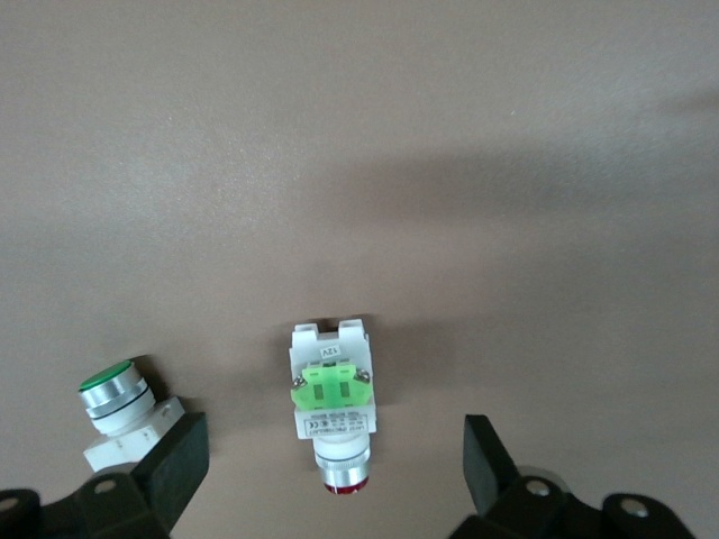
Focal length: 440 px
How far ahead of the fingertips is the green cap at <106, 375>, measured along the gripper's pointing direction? Looks like 3.9 cm.
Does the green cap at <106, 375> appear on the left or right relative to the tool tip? Left, no doubt.
